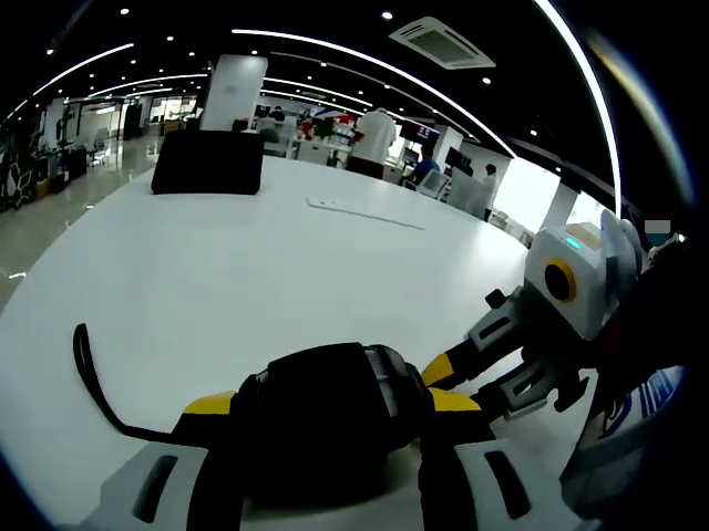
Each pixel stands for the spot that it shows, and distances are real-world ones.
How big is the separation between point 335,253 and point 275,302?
4.87 inches

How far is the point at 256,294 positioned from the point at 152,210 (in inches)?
9.98

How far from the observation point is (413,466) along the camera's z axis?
0.117 meters

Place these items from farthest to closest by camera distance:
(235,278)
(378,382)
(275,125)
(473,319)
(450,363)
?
(275,125)
(473,319)
(235,278)
(450,363)
(378,382)

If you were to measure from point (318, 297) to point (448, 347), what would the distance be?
0.145 m

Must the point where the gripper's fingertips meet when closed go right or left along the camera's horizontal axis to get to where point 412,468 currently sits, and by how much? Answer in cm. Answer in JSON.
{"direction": "right", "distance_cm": 4.4}

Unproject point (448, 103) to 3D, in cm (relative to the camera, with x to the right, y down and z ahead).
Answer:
(256.0, -428.2, 409.1)

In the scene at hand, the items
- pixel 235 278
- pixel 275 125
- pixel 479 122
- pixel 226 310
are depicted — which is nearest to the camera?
pixel 226 310

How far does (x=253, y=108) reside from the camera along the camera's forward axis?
3.626 meters

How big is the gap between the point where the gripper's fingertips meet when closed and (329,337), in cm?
8.0

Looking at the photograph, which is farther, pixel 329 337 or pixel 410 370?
pixel 329 337

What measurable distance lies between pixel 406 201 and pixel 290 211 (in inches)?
18.04

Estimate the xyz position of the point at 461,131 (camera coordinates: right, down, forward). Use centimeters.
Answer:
(351.4, -440.1, 529.2)

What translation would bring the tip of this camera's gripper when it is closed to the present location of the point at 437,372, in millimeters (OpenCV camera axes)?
(68, 11, 42)

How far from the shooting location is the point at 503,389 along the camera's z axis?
0.383 ft

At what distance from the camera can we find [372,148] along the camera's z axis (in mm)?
2195

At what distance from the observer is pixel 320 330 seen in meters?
0.197

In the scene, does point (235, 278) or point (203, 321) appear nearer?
point (203, 321)

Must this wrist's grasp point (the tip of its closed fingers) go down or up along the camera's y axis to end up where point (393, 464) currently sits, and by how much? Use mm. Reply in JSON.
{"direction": "down", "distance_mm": 63}

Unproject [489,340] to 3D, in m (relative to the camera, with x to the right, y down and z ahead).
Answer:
(0.112, 0.046, 0.151)

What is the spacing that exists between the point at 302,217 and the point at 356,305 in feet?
0.671

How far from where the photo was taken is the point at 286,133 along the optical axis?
2451 millimetres

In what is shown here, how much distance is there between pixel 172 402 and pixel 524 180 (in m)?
7.039

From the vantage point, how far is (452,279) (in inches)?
13.96

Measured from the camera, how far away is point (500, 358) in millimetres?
145

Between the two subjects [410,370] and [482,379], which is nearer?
[410,370]

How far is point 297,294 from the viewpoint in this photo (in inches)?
8.82
